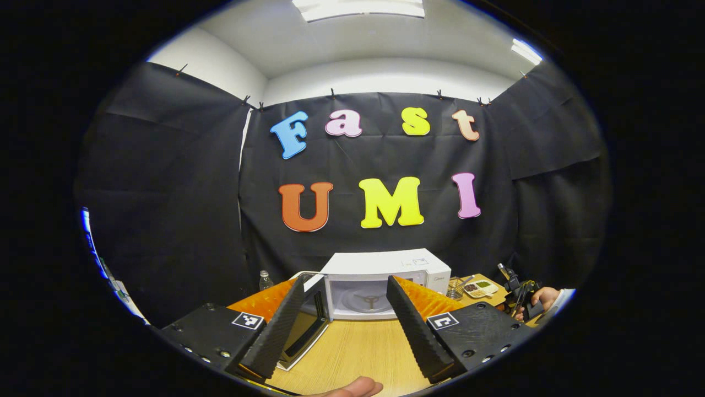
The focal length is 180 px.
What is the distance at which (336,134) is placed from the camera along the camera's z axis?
0.94 m

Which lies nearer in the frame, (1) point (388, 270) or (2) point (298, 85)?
(1) point (388, 270)

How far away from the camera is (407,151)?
0.90 meters

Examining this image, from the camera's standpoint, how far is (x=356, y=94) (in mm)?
965

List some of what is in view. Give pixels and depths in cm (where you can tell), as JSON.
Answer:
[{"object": "small bottle", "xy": [265, 280], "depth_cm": 49.7}, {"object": "white microwave", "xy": [385, 273]}]

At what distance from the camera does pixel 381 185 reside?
89.5 cm

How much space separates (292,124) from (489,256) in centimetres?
149.2

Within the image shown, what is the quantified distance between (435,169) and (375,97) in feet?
2.11

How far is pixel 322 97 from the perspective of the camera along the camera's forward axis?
3.203 ft

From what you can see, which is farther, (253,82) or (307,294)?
(253,82)

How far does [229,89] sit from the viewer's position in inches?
36.26

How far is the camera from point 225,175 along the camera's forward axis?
782 mm

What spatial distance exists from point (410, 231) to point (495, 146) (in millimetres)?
837

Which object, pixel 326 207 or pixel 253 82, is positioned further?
pixel 253 82

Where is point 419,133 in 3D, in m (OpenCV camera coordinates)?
(0.408, -0.449, 0.910)

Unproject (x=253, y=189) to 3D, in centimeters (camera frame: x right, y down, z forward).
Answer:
(-54.5, -7.1, 88.4)

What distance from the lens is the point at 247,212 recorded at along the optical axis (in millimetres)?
861

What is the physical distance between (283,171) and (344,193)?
372mm
